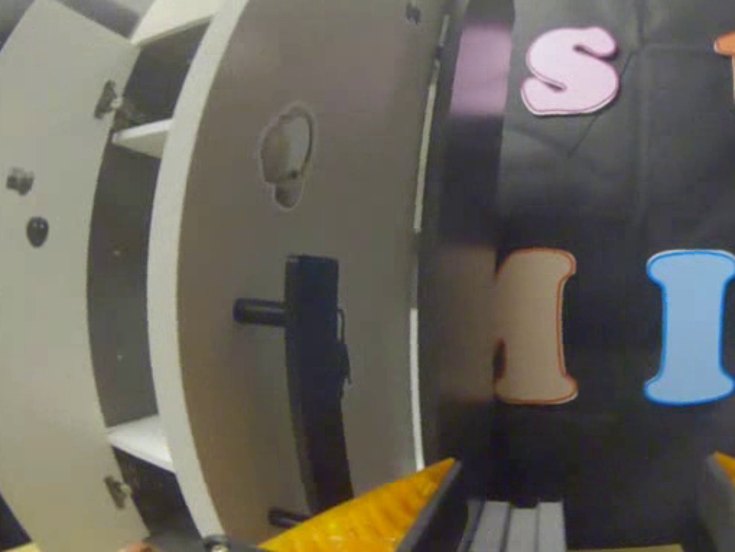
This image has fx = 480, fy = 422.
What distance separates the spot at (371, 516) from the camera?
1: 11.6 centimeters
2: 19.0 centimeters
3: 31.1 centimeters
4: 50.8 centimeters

1: 11.6 centimeters

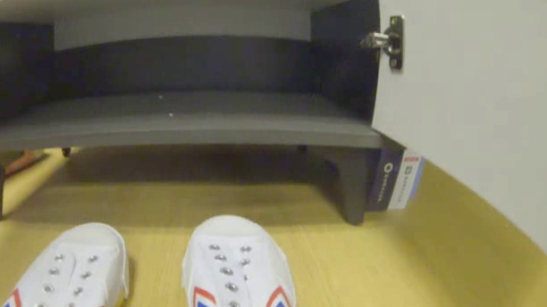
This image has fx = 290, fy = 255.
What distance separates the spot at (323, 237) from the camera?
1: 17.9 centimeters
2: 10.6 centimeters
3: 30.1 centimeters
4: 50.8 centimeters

3: 30.1 centimeters

